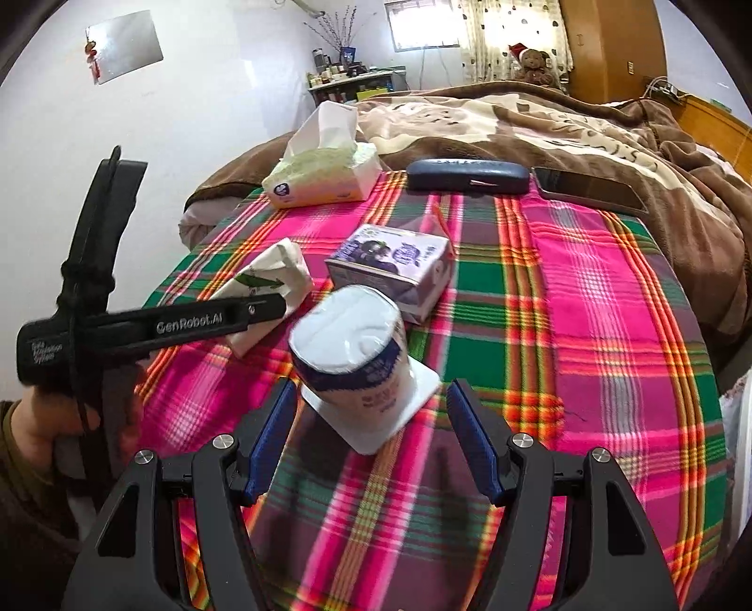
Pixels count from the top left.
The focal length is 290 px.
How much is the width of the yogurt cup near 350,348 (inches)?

1.9 in

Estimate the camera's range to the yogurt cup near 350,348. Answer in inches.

4.4 in

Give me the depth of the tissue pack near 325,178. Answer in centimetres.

30.9 cm

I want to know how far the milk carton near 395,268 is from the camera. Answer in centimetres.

17.2 cm

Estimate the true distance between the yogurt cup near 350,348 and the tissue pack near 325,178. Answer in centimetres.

26.3 cm

